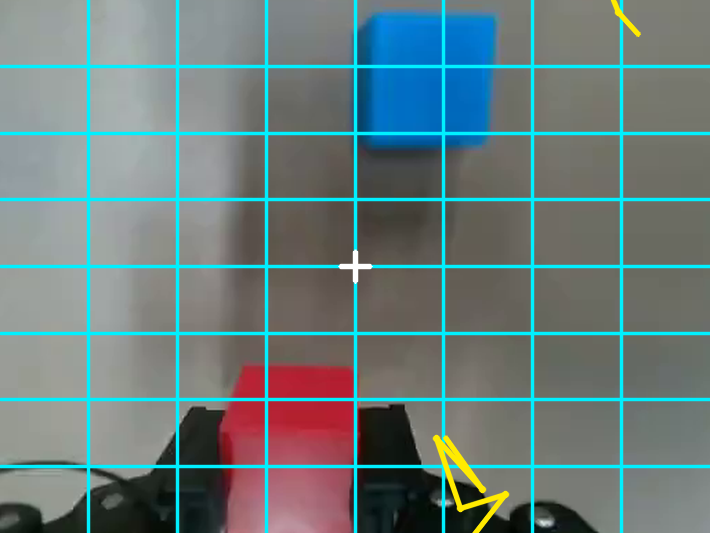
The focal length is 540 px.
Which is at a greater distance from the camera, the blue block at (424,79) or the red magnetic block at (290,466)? The blue block
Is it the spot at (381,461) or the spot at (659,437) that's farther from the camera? The spot at (659,437)
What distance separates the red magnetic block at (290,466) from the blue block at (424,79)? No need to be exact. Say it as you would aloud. Eleven centimetres
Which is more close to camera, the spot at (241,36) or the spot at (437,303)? The spot at (241,36)
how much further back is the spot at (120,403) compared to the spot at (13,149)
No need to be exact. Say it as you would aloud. Three centimetres
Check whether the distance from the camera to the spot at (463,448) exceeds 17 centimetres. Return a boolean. True
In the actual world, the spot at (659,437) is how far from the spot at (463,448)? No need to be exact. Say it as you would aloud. Nine centimetres
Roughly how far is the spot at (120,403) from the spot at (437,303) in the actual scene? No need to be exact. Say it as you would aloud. Thirteen centimetres
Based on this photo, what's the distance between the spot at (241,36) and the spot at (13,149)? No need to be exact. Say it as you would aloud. Eight centimetres
